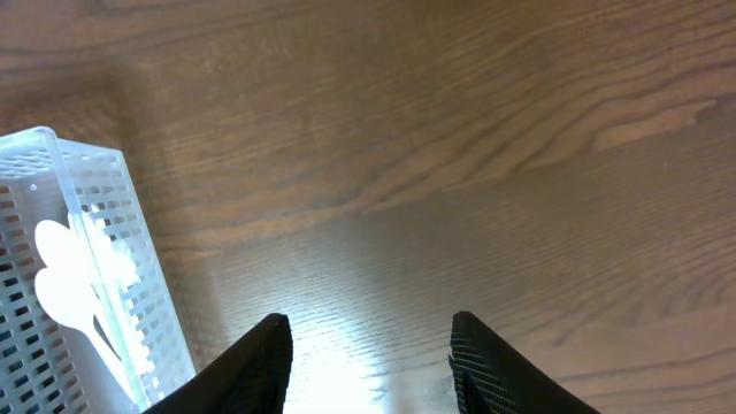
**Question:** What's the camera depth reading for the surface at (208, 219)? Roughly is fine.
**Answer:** ~35 centimetres

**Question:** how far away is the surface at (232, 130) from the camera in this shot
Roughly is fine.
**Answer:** ~34 centimetres

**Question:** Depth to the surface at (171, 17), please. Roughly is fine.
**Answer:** ~33 centimetres

